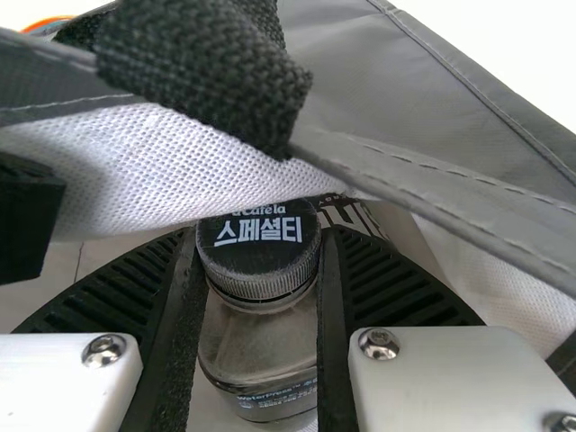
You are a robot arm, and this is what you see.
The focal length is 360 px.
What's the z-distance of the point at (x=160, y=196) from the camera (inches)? 3.3in.
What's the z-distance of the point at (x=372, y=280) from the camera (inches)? 3.6in.
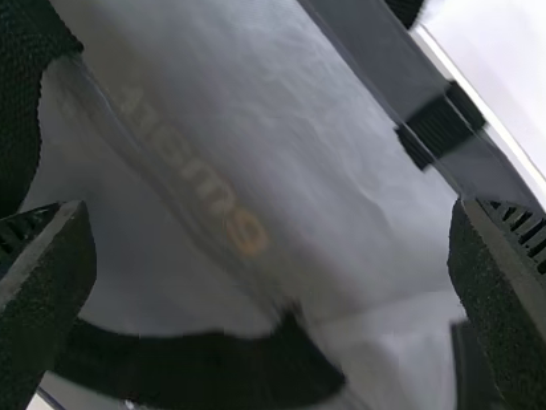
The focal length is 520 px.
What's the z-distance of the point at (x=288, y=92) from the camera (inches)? 10.3in.
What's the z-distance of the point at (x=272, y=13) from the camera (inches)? 9.6in.
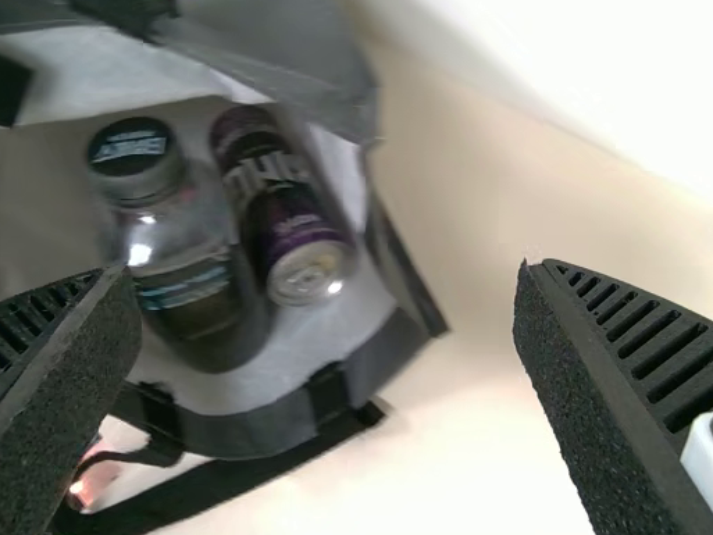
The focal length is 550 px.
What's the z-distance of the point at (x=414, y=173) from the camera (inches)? 16.0in.
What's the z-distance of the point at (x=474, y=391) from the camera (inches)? 12.8in.
